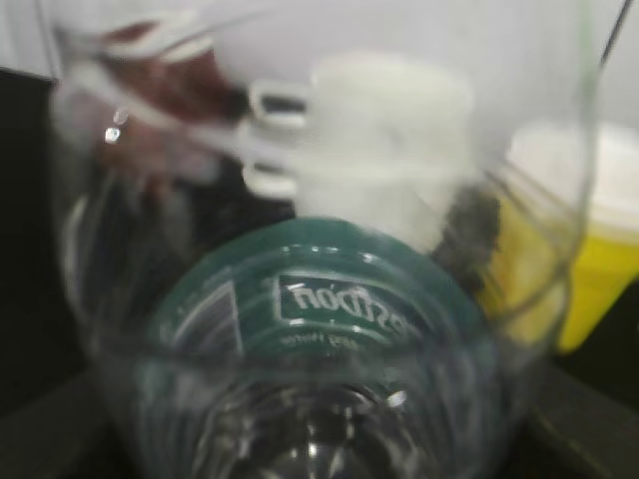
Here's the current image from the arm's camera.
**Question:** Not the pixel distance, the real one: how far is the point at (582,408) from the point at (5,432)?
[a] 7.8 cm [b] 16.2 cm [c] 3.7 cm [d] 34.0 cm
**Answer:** [a]

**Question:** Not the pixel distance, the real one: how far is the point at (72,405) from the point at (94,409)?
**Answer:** 0.4 cm

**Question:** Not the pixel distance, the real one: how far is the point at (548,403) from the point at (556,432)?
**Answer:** 0.8 cm

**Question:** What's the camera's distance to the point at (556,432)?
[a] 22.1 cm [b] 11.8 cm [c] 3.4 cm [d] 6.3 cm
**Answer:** [d]

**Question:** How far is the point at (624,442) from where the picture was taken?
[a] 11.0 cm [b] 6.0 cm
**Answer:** [b]

